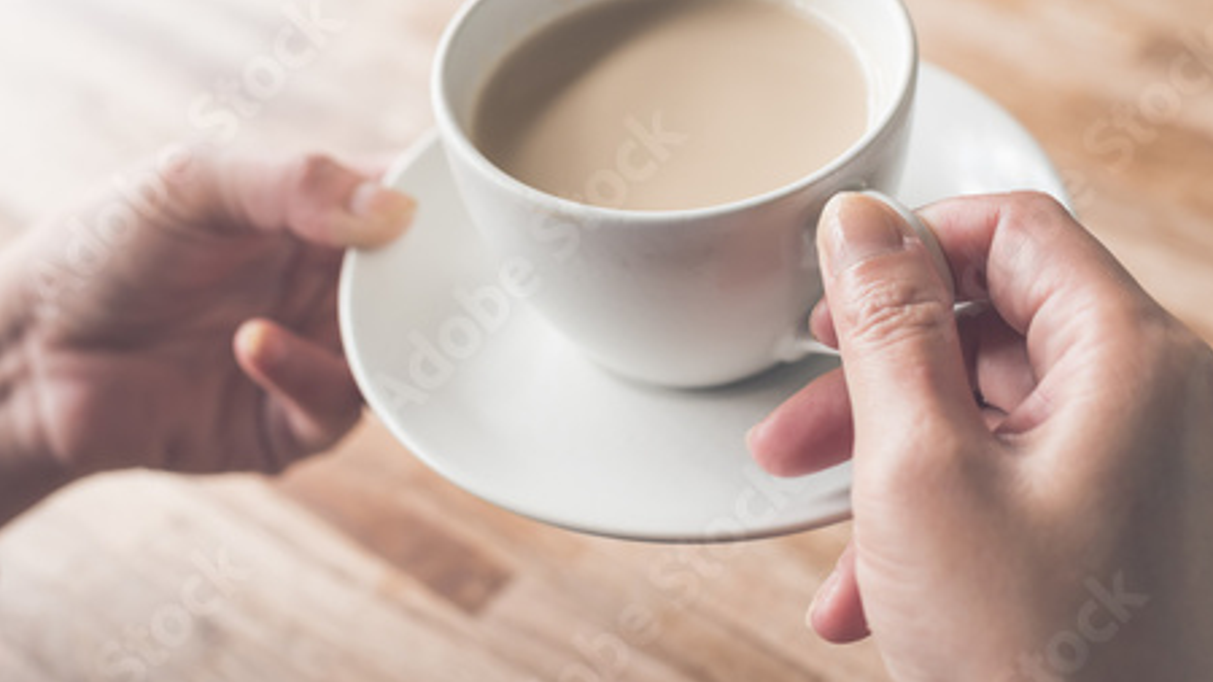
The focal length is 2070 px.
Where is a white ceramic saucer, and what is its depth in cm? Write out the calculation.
Position in the image: (599, 416)
Endpoints: (384, 421), (1063, 195)
Size in the image = √((1063 - 384)² + (421 - 195)²) = 716 px
Actual size ≈ 14.9 cm
Distance = focal length × actual size / size in the image = 2070 × 14.9 / 716 = 43.1 cm
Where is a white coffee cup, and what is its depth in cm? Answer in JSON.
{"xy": [702, 252], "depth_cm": 39.3}
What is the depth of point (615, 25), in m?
0.465
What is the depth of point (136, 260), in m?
0.529
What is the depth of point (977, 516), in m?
0.358
